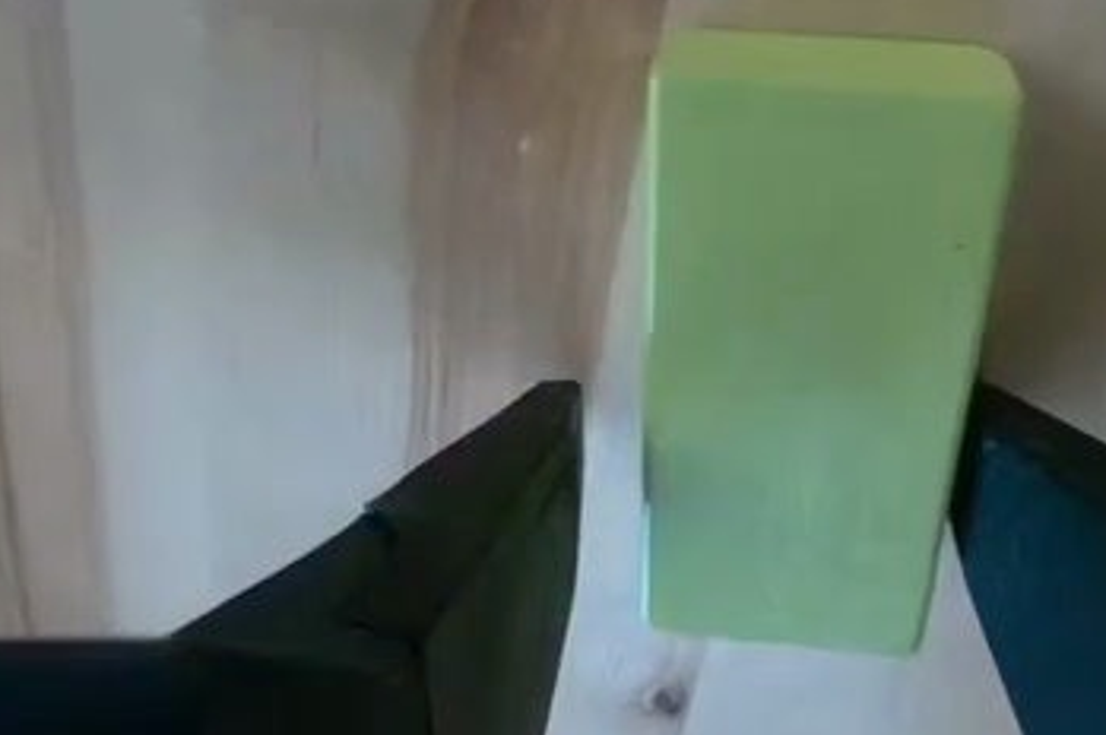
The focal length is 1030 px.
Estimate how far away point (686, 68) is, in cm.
8.2
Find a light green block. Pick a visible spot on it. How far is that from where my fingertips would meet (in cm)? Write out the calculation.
Where the fingertips would meet: at (780, 432), depth ~ 11.0 cm
Light green block: at (828, 137), depth ~ 8.1 cm
Ahead = object depth - fingertip depth = 8.1 - 11.0 = -2.9 cm
Right of the fingertips ~ 0.1 cm
Down from the fingertips ~ -2.8 cm
Distance = sqrt(ahead**2 + right**2 + down**2) = sqrt((-2.9)**2 + 0.1**2 + (-2.8)**2) = 4.0 cm
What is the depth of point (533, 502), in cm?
7.9
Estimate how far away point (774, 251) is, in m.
0.086
